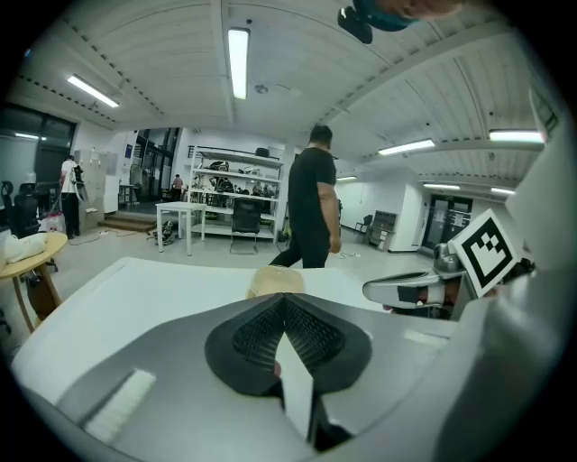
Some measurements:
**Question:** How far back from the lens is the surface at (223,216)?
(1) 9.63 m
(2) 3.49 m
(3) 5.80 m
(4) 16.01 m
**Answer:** 2

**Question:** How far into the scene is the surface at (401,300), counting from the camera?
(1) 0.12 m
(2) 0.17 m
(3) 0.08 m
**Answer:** 1

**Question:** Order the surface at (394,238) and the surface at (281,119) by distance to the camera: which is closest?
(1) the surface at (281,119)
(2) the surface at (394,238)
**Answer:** 1

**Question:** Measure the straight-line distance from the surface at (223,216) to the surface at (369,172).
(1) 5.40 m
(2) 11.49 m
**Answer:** 1

